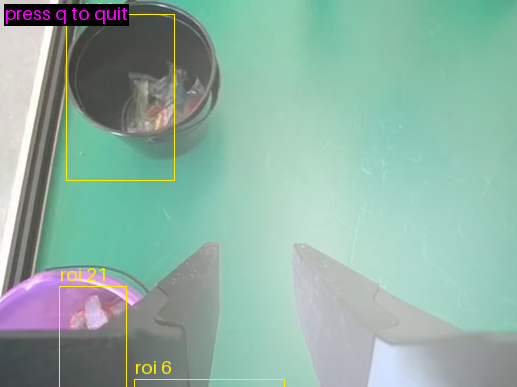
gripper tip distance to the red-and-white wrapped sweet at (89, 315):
28.3 cm
